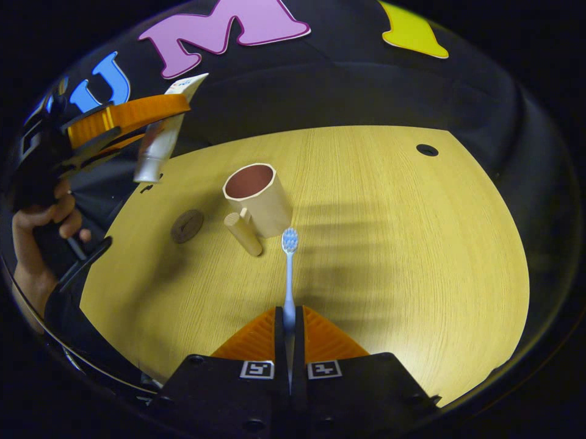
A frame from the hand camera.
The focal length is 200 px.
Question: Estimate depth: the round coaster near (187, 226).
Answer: 37 cm

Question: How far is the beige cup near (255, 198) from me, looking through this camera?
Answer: 24 cm

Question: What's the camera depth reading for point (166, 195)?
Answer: 48 cm

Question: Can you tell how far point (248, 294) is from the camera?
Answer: 25 cm

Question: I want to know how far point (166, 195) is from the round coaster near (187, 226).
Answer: 20 cm

